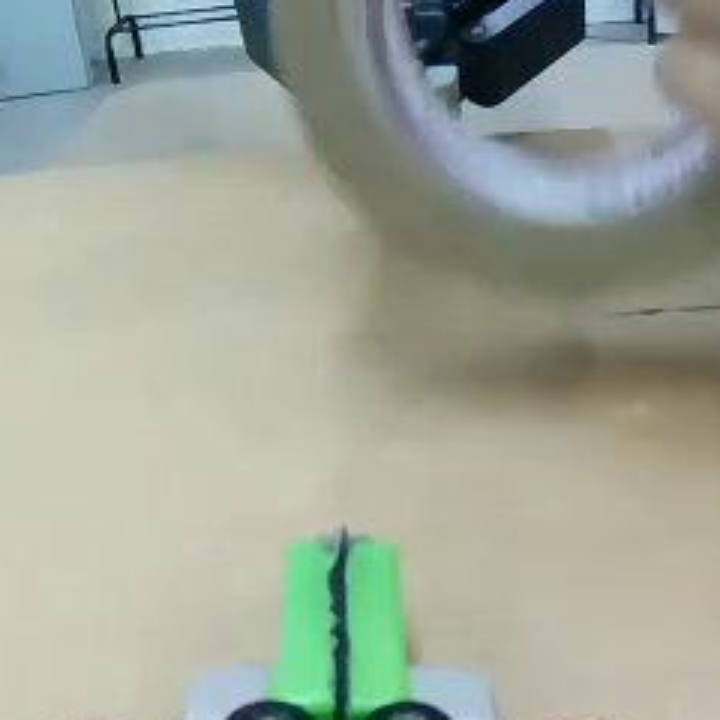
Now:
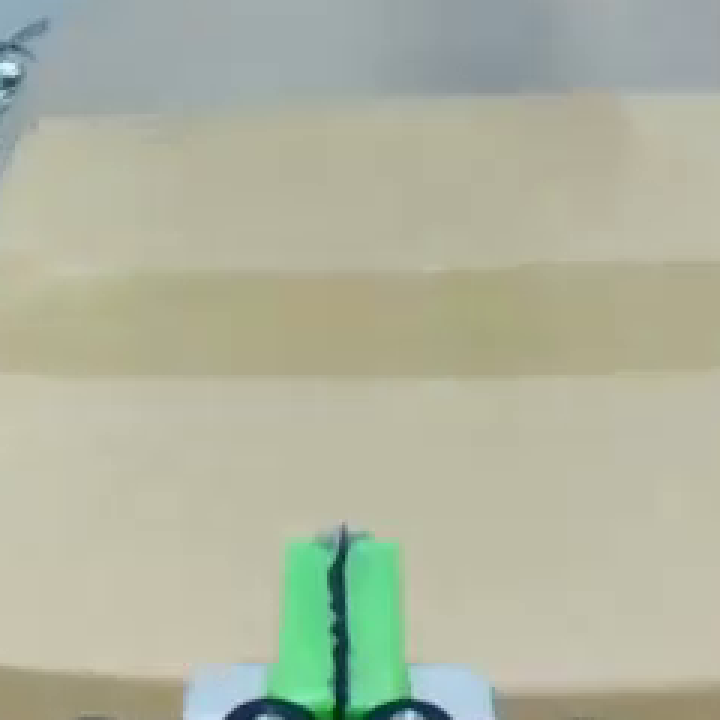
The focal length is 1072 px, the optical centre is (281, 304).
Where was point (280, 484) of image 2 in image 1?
[116, 500]
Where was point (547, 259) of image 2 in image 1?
hidden
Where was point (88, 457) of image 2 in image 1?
out of view
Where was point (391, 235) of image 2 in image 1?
[318, 251]
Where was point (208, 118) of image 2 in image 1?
[125, 172]
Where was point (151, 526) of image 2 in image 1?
out of view
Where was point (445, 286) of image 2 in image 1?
[380, 292]
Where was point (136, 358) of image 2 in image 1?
out of view
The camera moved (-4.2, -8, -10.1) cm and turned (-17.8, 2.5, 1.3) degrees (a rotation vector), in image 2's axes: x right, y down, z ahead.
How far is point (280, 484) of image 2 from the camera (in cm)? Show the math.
In image 1: (116, 500)
Lens distortion: small
Without the rotation = (116, 500) rotated by (17.8, -2.5, -1.3) degrees = (70, 168)
Disparity in y = 168 − 484 = -316 px
Pixels from centre = 168 − 304 = -136 px
Depth = (focal length × move down − pixels from centre × move ahead) / disparity = (1072 × (-8) − (-136) × (-10.1)) / (-316) = (-8576 − 1373.6) / (-316) = -9949.6 / (-316) = 31.5 cm
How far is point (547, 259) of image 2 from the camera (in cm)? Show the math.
In image 1: hidden, so can't triangulate
Depth ≈ 36.1 cm
